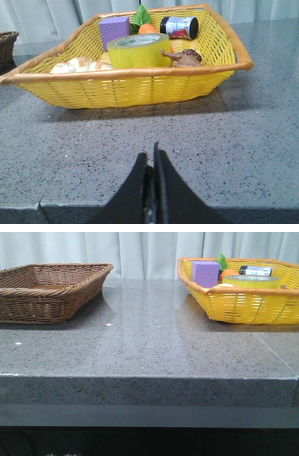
The dark printed can near column 180, row 27 is how far from the camera? Answer in meters. Digits only.
0.517

What is the distance between the camera and the surface at column 219, row 130? Answer in meters. Digits only.
0.253

Find the distance between the green leaf near column 141, row 17 and the camera. Answer in meters. Digits only.
0.556

Can you tell how far the surface at column 248, row 62 is from the camera? Answer in meters. Digits only.
0.246

How much is the distance from the basket near column 130, row 89 to the green leaf near column 141, row 17? Answer in meters. Digits only.
0.339

What's the range from the camera to the basket near column 130, row 89? Answer in meters. Digits only.
0.278

Depth reading at the purple block near column 115, row 30? Answer in meters. Digits only.
0.502

How far away does the surface at column 202, row 91 sit from the point where this was shot? Answer in meters. Digits only.
0.294

